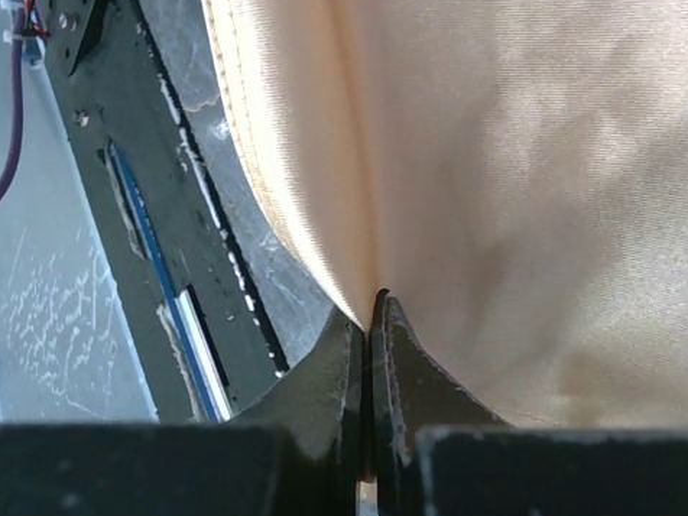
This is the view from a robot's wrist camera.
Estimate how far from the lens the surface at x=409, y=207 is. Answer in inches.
6.4
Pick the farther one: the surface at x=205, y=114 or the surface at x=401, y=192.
surface at x=205, y=114
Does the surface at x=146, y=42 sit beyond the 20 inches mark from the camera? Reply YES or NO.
NO
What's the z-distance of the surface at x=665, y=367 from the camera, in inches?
5.2
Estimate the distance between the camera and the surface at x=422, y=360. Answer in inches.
4.0
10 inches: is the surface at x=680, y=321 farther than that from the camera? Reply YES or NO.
NO
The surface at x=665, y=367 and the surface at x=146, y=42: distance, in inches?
10.8
